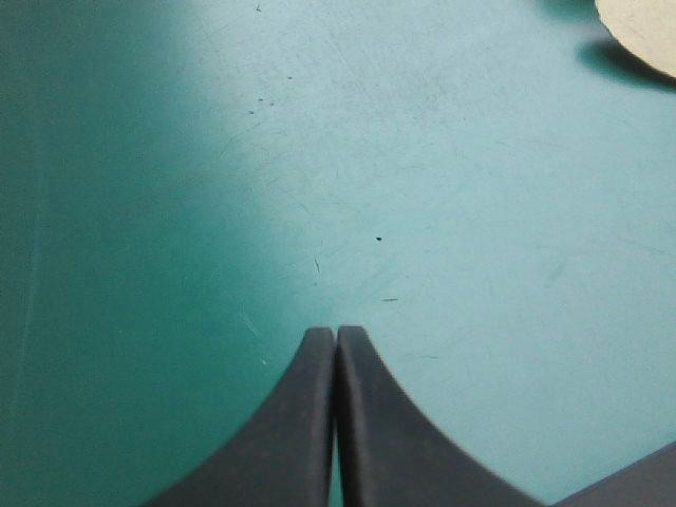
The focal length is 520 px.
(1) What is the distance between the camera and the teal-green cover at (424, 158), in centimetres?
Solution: 35.4
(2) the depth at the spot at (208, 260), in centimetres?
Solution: 33.4
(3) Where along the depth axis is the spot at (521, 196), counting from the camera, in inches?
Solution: 13.1
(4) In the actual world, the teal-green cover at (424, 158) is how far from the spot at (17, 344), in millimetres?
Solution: 281
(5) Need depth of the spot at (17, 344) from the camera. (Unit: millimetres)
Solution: 320
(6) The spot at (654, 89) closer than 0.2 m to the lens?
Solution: nope
